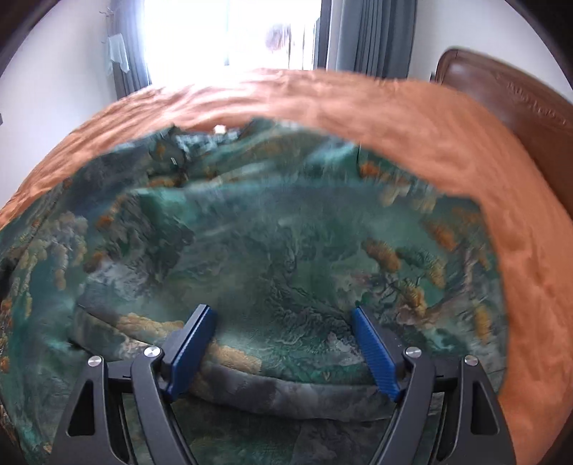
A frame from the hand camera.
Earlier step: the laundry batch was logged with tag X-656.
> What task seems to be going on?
Folding or arranging patterned fabric
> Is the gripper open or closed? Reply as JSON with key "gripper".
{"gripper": "open"}
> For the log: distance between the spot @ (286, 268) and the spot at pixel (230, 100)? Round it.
It's about 46 cm.
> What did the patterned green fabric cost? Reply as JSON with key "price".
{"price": "can't tell from the photo"}
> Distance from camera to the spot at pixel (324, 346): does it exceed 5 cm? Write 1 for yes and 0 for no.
1
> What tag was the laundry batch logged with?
X-656
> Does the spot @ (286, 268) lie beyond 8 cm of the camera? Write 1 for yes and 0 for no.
1
